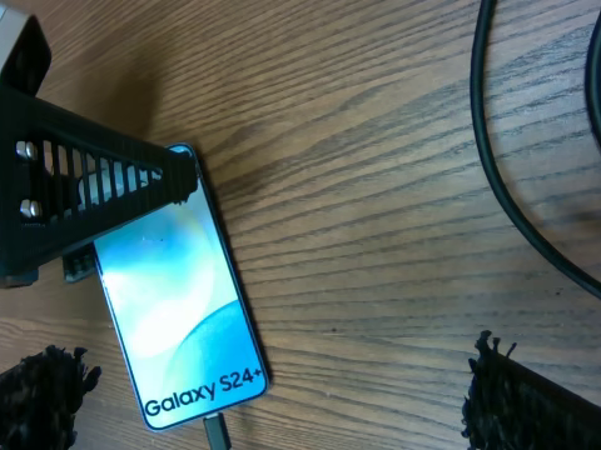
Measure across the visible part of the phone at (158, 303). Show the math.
Physical size ≈ 7.7 cm
Endpoints: (113, 317), (237, 279)
Size in pixels = √((237 - 113)² + (317 - 279)²) = 130 px
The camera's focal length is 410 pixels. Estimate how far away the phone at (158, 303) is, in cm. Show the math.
Depth = focal length · physical size / size in pixels = 410 · 7.7 / 130 = 24.3 cm
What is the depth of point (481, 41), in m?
0.160
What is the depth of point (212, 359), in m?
0.233
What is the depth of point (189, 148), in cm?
25.2
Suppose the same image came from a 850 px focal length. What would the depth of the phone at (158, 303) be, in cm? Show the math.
Depth = focal length · physical size / size in pixels = 850 · 7.7 / 130 = 50.3 cm
